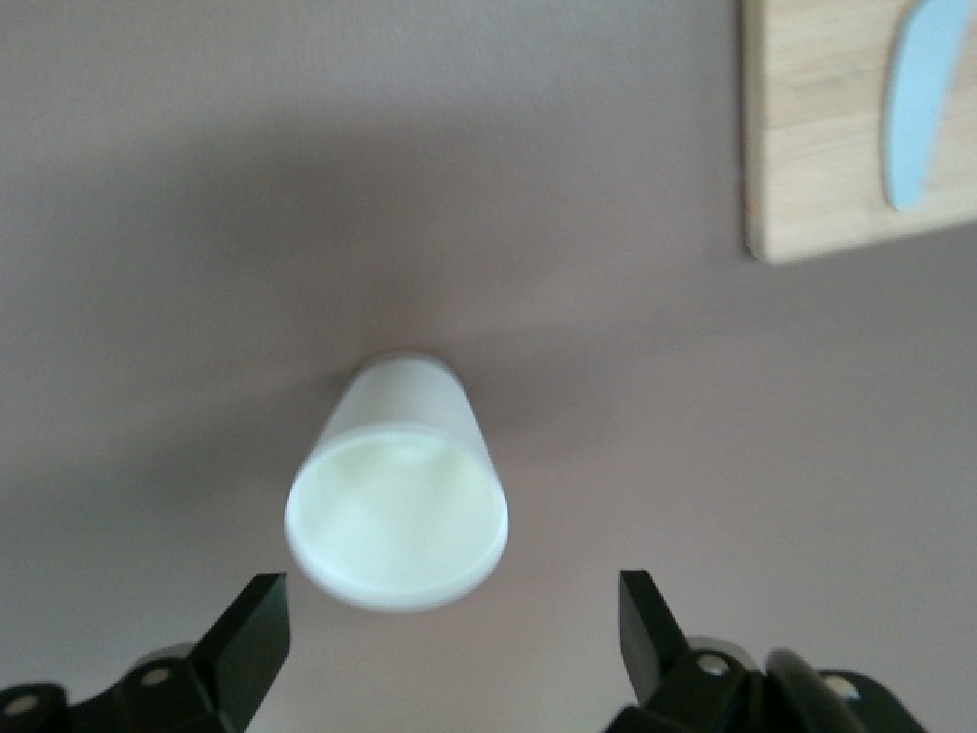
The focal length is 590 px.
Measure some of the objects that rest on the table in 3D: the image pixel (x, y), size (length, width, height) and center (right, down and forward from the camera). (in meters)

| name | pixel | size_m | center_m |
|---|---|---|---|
| white cup | [399, 503] | [0.078, 0.077, 0.076] | [-0.036, 0.042, 0.246] |

